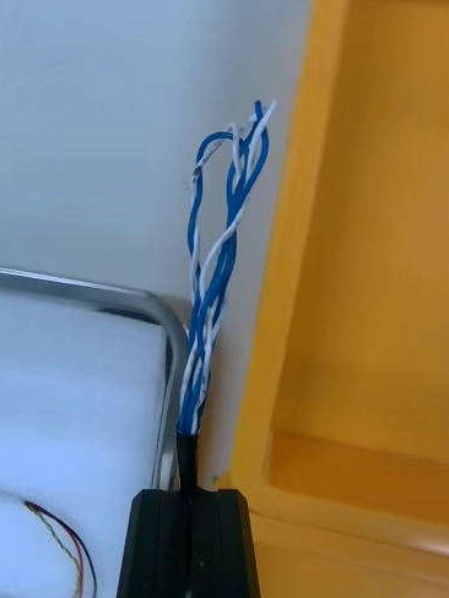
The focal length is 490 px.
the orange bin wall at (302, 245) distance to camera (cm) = 23.4
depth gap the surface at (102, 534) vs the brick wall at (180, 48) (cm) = no brick wall in this image
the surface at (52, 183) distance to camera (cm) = 30.1
